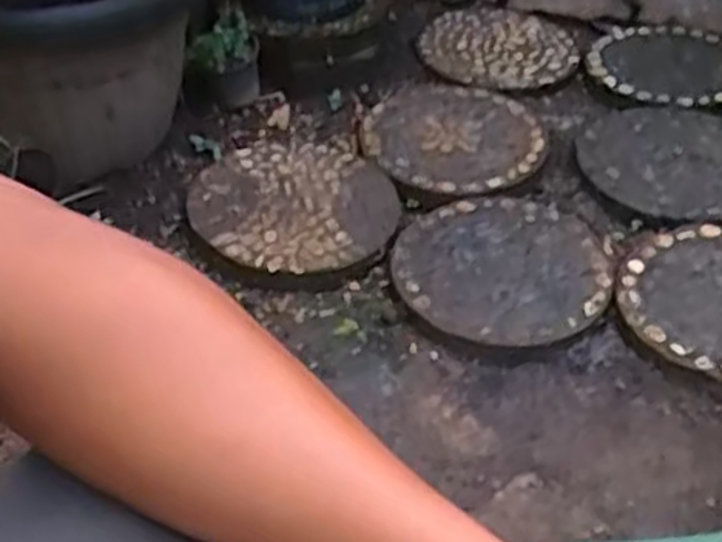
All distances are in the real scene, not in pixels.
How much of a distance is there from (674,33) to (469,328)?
0.704 meters

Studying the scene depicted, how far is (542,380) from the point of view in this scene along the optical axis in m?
1.029

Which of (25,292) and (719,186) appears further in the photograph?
(719,186)

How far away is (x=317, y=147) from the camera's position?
1.255m

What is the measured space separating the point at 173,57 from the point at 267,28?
0.794 feet

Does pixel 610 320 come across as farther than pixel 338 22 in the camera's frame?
No

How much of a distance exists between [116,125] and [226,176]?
0.143 m

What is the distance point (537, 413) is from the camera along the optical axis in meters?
1.011

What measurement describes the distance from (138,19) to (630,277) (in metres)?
0.601

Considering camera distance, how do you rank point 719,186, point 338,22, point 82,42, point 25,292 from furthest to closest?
1. point 338,22
2. point 719,186
3. point 82,42
4. point 25,292

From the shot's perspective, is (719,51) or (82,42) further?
(719,51)

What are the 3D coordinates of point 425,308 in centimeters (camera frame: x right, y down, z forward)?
(6.8, 4.0, 105.7)

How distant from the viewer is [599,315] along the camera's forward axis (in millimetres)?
1067

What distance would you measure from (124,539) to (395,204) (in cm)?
91.4

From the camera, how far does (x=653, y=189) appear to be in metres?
1.202

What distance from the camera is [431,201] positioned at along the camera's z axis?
1197 millimetres

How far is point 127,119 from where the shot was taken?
1176 mm

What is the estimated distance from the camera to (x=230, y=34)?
1257 mm

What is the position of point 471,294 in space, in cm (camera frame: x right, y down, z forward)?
(12.1, 2.5, 108.7)

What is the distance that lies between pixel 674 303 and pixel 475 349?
225 mm

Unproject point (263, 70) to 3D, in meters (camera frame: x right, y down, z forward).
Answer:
(-0.134, -0.273, 1.355)

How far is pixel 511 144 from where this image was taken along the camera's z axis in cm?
128.0

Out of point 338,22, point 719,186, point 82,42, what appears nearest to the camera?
point 82,42
